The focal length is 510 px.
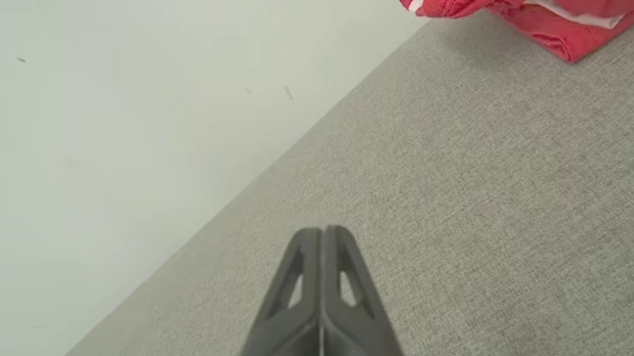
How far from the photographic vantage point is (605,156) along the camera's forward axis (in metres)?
0.212

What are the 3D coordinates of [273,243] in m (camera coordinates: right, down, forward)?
(-0.033, 0.051, 0.388)

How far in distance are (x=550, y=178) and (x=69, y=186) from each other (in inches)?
24.64

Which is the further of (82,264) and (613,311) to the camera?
(82,264)

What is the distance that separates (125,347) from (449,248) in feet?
1.149

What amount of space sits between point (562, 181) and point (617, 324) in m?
0.076

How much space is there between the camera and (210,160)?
66.2 cm

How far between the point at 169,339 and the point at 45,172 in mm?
381

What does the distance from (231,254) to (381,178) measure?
0.541 feet

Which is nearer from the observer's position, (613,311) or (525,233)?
(613,311)

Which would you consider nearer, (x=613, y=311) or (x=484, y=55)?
(x=613, y=311)

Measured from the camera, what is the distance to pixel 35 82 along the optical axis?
0.618 m

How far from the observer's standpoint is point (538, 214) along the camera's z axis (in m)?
0.216

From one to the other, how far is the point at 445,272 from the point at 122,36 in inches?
19.68

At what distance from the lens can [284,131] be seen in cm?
64.6

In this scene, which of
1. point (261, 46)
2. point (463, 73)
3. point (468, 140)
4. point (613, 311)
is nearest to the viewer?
point (613, 311)

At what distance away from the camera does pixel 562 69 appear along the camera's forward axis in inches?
10.80

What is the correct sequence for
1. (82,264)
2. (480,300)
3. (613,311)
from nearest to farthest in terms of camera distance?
(613,311) < (480,300) < (82,264)

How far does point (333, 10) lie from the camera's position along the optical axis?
0.584 meters

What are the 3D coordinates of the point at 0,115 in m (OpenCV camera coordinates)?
(-0.383, -0.075, 0.635)

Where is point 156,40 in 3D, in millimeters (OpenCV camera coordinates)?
(-181, -154, 597)

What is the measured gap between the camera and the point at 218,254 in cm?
45.7

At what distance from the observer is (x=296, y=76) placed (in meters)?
0.615
